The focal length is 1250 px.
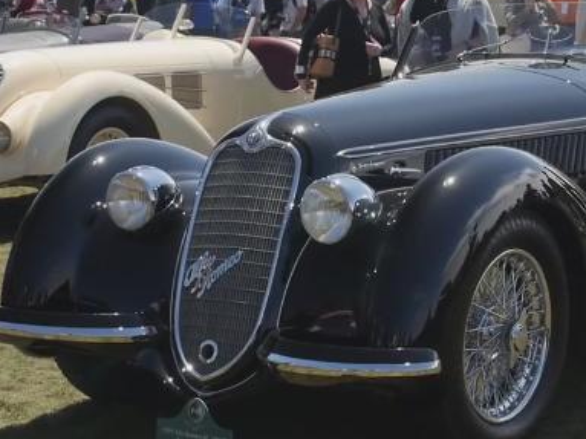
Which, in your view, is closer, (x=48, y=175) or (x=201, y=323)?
(x=201, y=323)

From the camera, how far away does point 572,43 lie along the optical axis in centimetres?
619

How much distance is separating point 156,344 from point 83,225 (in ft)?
2.10

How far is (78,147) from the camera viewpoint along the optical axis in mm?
8347

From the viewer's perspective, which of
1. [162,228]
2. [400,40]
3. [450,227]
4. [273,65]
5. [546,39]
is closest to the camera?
[450,227]

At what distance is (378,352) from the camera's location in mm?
3792

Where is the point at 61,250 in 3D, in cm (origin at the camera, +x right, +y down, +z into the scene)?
(-86, 11, 469)

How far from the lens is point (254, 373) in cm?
413

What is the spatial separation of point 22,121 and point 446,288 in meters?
5.08

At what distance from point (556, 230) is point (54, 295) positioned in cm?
185

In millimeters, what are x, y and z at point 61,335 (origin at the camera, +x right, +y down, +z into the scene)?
(-796, 402, 4347)

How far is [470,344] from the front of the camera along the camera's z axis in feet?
13.6

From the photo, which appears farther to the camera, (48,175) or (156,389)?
(48,175)

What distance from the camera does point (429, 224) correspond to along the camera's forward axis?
13.1ft

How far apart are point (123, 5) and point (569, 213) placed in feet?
49.8

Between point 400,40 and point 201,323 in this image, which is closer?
point 201,323

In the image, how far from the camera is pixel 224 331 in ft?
13.9

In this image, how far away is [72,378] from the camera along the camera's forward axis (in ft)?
15.9

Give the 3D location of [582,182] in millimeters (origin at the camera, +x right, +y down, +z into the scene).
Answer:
(1218, -155, 5198)

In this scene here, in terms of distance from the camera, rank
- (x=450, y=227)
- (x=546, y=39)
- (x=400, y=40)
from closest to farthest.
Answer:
(x=450, y=227)
(x=546, y=39)
(x=400, y=40)

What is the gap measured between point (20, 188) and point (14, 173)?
7.09 ft

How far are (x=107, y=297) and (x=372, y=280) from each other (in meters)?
1.08

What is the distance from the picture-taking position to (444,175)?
13.6ft
